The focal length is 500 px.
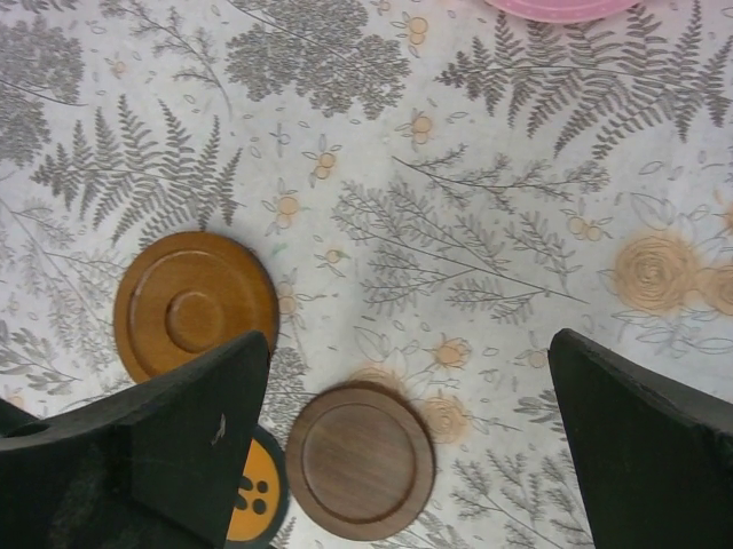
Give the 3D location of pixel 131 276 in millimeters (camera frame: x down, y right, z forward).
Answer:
(1, -147, 324)

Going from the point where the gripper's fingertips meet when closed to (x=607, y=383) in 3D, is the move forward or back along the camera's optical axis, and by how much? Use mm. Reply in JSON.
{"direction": "back", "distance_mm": 47}

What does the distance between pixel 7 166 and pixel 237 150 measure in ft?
0.58

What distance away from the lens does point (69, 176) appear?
35.4cm

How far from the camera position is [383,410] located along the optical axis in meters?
0.28

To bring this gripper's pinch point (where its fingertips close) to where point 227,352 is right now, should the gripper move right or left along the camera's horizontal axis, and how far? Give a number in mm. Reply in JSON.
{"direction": "left", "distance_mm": 46}

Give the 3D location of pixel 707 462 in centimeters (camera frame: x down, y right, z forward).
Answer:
(2.7, 4.9, 6.6)

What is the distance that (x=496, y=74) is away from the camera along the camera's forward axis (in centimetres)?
27.8

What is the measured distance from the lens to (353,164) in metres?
0.30

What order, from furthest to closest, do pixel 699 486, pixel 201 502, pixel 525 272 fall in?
pixel 525 272
pixel 201 502
pixel 699 486

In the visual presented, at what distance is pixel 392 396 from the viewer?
282 millimetres

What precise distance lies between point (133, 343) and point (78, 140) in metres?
0.15

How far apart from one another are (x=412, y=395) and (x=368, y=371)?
3.0 centimetres

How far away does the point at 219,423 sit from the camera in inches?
4.52

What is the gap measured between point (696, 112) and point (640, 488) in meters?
0.24

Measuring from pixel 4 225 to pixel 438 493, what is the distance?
34.5cm

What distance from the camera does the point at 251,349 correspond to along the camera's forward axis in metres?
0.14

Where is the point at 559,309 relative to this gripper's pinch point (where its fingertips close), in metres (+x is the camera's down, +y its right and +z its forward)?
(-0.001, 0.093, 0.115)

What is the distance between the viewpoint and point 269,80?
0.32m

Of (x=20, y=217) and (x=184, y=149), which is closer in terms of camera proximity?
(x=184, y=149)

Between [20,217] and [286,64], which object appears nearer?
[286,64]

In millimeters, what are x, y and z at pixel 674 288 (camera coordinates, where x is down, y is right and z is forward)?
(8, 163, 248)

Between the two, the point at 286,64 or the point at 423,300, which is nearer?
the point at 423,300

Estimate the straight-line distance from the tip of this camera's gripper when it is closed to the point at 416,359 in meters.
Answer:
0.14

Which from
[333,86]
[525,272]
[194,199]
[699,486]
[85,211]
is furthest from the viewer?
[85,211]

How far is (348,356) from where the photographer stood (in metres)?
0.29

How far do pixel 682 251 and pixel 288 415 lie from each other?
0.796 ft
